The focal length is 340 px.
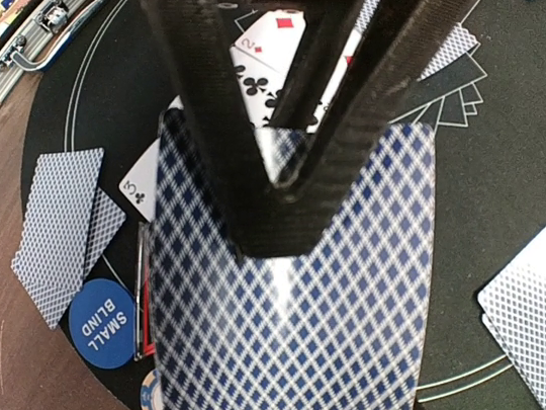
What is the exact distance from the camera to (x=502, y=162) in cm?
15.1

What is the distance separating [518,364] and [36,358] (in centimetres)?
27.2

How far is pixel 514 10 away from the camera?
176 mm

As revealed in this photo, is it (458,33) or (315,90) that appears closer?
(315,90)

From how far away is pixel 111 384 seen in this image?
0.152m

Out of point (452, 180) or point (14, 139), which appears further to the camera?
point (14, 139)

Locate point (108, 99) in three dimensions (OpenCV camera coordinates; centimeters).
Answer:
(-10.9, -6.9, 20.1)

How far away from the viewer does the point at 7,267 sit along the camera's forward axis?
18.5cm

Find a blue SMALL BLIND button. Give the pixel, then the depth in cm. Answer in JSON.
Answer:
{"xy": [102, 322], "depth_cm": 15.8}

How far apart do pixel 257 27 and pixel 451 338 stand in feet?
0.673

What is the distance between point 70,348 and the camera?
6.46 inches

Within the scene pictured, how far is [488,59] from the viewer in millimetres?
168

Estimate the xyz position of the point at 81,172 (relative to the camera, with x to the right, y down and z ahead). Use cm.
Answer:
(-11.8, -2.0, 18.7)

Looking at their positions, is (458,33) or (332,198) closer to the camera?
(332,198)

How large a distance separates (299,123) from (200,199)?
0.157ft

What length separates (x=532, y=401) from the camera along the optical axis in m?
0.117

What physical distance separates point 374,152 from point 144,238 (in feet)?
0.462

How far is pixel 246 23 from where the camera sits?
19.8cm
